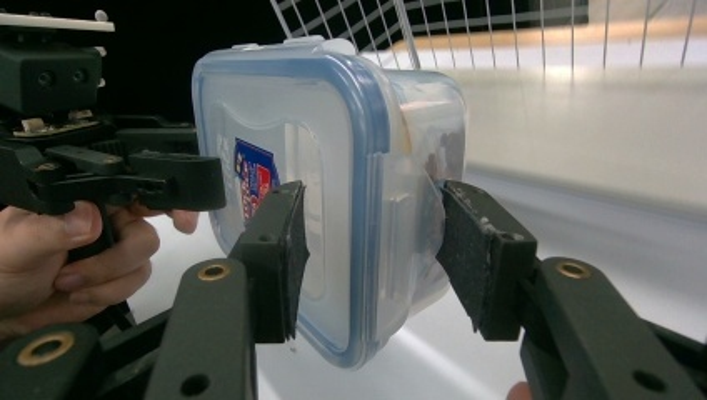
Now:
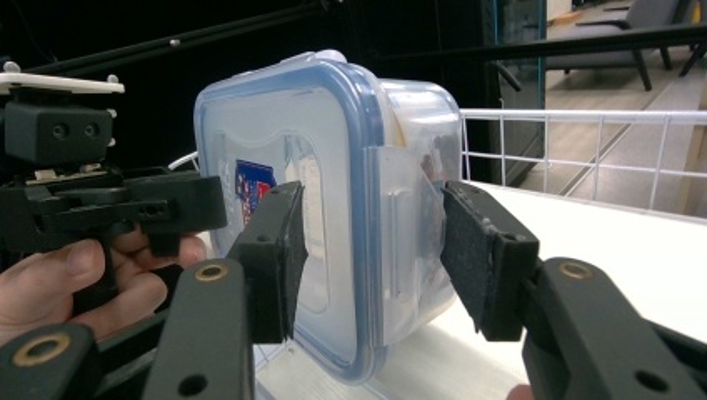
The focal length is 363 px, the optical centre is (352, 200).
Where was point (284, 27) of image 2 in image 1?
out of view
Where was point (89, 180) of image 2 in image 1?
moved
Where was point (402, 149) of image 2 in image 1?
moved
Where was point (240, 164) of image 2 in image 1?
moved
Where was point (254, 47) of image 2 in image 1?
out of view
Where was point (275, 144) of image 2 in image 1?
moved
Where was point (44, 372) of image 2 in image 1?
on the gripper
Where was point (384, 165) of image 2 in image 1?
moved
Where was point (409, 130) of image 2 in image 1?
moved
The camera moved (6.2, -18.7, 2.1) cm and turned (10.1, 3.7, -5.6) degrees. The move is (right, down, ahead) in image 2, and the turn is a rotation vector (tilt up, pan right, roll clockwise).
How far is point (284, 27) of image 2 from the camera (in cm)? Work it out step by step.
Match in image 1: out of view, so can't triangulate
Depth by eye ≈ 125.3 cm
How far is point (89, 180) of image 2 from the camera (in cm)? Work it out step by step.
Match in image 1: it moved, so can't triangulate
Depth by eye ≈ 18.4 cm
